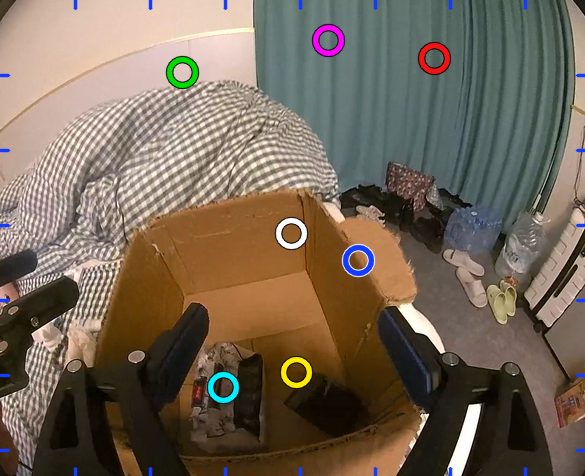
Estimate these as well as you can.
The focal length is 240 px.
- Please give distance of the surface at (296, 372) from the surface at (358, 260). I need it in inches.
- around 6.6 inches
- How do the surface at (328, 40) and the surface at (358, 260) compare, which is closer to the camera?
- the surface at (358, 260)
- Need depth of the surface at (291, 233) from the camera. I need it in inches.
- around 13.6 inches
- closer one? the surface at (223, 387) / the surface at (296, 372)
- the surface at (223, 387)
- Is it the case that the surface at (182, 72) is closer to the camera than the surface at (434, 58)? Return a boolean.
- true
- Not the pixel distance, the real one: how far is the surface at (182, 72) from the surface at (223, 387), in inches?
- around 51.2 inches
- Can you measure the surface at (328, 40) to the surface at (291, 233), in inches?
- around 50.9 inches
